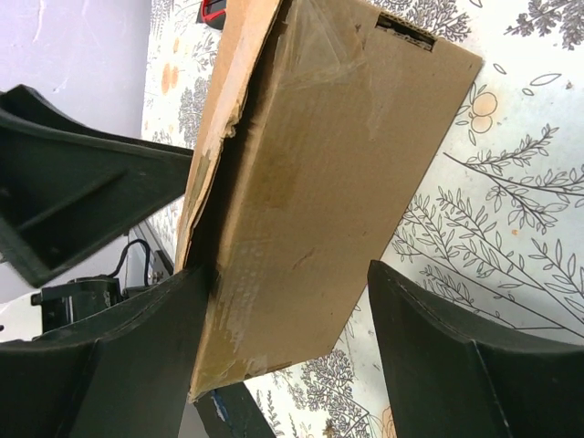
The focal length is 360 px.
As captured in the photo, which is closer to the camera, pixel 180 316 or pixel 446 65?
pixel 180 316

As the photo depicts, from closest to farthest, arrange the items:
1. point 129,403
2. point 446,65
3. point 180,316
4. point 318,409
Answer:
point 129,403
point 180,316
point 446,65
point 318,409

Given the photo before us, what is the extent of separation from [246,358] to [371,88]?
134 millimetres

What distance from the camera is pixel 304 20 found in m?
0.098

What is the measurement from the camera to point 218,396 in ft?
1.235

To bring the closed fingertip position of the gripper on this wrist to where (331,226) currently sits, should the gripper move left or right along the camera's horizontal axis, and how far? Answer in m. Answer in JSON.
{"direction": "right", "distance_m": 0.018}

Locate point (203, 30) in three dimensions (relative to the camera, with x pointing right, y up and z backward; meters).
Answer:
(-0.095, 0.208, -0.384)

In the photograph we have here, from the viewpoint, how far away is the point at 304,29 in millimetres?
99

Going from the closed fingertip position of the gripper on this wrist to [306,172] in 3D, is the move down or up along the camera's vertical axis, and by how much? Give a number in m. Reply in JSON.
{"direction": "up", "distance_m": 0.037}

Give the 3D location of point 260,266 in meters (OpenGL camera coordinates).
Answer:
(-0.013, -0.018, -0.144)

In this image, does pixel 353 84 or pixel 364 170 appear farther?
pixel 364 170

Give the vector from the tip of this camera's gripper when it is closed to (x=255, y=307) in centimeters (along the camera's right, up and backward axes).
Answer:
(-1.5, -1.8, -0.7)

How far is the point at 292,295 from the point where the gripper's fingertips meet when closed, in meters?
0.022

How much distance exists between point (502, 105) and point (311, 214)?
87mm

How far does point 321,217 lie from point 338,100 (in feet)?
0.155

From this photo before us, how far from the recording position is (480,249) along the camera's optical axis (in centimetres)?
14.9

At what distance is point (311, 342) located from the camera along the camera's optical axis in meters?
0.203

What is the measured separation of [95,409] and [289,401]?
0.228 m

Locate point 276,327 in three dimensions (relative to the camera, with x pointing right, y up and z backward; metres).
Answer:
(-0.007, -0.050, -0.174)

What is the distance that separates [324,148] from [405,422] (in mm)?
90

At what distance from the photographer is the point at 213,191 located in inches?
5.20

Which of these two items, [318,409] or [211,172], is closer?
[211,172]

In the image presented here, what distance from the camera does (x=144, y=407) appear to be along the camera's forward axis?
0.084 metres

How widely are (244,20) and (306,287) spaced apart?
0.368 ft

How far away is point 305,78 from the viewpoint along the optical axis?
108mm

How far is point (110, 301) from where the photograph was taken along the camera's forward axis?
41.5cm

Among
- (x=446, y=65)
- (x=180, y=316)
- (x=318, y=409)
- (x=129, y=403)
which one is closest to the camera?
(x=129, y=403)
